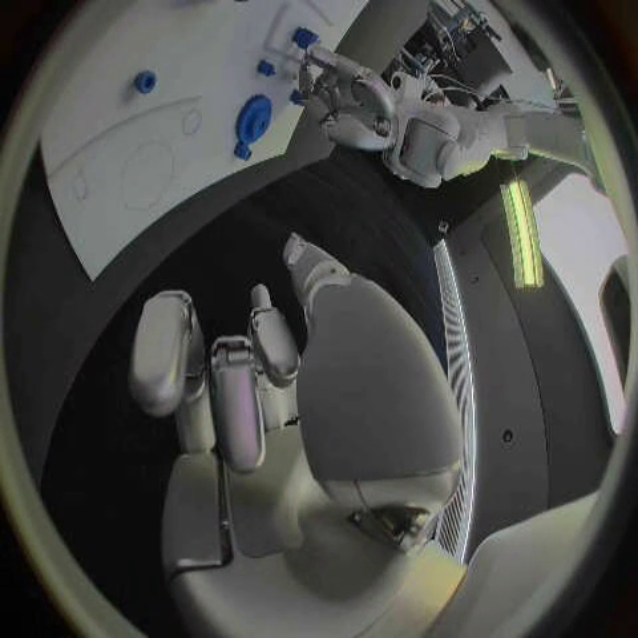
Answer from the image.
What's the z-distance of the spot at 433,230 from the camera?
Options: 1.085 m | 2.188 m | 4.412 m
2.188 m
What's the z-distance of the spot at 238,156 from the camera?
Options: 0.051 m | 0.102 m | 0.404 m | 0.203 m
0.203 m
What's the z-distance of the spot at 164,222 from the camera?
Options: 0.092 m | 0.049 m | 0.172 m
0.172 m
What's the z-distance of the spot at 166,208 from the camera?
Options: 0.111 m | 0.079 m | 0.219 m | 0.156 m
0.156 m
What's the z-distance of the spot at 192,176 from the camera?
Options: 0.233 m | 0.163 m | 0.331 m
0.163 m
What's the z-distance of the spot at 259,161 from the camera?
Options: 0.107 m | 0.175 m | 0.285 m | 0.066 m
0.285 m
